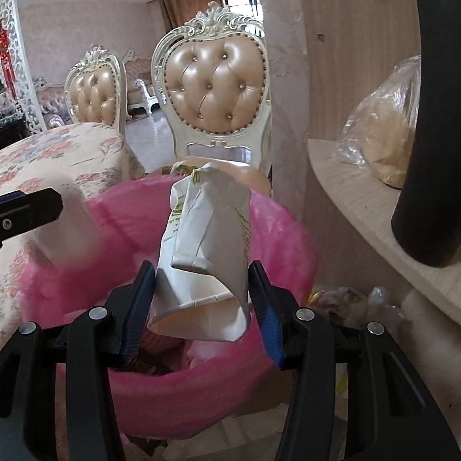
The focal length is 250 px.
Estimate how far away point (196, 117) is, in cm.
91.6
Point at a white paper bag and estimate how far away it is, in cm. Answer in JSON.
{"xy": [199, 301], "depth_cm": 10.0}
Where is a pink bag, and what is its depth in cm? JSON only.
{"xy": [178, 404], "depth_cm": 9.7}
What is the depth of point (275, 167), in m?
0.372
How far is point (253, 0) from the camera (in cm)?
354.7
